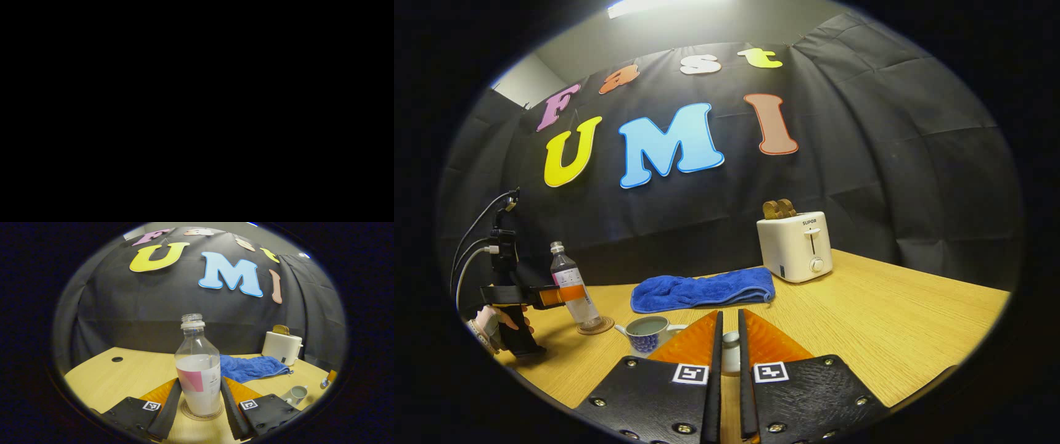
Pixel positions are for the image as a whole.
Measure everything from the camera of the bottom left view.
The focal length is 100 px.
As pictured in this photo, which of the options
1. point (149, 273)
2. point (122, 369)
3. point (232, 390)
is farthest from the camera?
point (149, 273)

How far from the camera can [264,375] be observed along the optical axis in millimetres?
293

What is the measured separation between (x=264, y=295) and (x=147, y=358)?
0.814 metres

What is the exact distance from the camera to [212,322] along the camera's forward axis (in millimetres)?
493

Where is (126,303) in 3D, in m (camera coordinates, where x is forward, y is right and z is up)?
(0.402, -0.373, 0.186)

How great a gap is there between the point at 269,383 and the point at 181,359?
0.371 m

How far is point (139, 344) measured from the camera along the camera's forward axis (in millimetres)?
473

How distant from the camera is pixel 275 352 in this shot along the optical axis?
1.577 ft

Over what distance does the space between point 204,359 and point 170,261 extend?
0.582m

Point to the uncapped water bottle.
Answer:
(198, 367)

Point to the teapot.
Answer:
(296, 395)

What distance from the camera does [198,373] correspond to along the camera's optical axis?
3.99 inches

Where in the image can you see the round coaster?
(188, 413)

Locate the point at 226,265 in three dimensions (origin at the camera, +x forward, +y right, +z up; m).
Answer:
(0.426, 0.172, 0.462)

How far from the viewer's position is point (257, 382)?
0.906ft

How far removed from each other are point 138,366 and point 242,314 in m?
0.588

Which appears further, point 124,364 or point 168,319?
point 168,319

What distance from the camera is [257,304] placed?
0.500m

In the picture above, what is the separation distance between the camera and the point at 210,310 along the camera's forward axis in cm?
47.3
